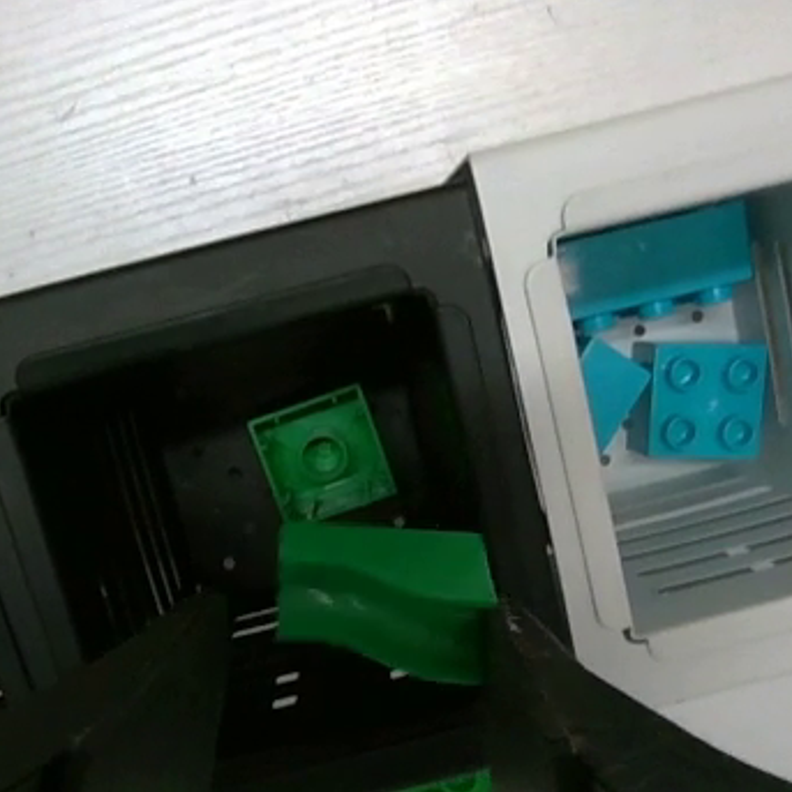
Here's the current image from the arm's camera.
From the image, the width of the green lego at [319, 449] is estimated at 3 cm.
